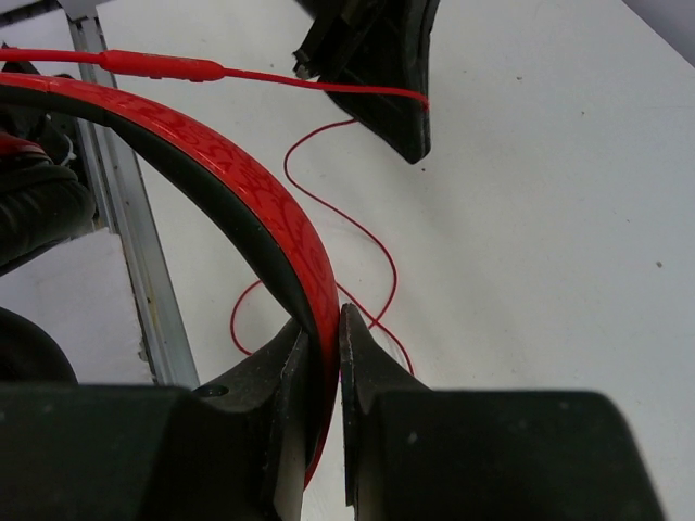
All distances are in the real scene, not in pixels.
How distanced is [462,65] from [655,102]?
0.242 meters

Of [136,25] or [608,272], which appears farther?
[136,25]

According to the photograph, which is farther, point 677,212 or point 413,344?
point 677,212

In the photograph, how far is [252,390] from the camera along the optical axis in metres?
0.077

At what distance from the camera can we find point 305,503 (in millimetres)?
373

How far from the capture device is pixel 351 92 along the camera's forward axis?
11.36 inches

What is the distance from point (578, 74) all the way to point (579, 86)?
21 mm

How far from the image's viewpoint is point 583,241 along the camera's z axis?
1.496 ft

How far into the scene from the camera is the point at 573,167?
0.493 m

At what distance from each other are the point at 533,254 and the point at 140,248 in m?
0.438

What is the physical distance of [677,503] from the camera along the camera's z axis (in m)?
0.357

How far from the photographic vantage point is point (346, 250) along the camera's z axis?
46.8 centimetres

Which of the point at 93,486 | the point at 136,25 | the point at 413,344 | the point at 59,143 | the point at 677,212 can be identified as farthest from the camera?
the point at 136,25

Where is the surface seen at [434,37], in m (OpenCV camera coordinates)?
(0.122, -0.321, 0.590)

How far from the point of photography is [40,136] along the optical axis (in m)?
0.479

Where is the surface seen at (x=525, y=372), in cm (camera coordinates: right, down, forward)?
(17.0, 10.2, 40.6)

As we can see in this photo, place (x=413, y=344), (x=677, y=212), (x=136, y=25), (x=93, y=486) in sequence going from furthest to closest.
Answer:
1. (x=136, y=25)
2. (x=677, y=212)
3. (x=413, y=344)
4. (x=93, y=486)

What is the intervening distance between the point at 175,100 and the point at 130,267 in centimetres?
24.6

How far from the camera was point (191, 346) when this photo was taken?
436 mm

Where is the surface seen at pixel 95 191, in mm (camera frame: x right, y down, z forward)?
(-307, -92, 512)

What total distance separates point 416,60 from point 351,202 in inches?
9.21

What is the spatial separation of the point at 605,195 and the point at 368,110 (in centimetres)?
33.4

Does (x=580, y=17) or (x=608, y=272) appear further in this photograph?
(x=580, y=17)
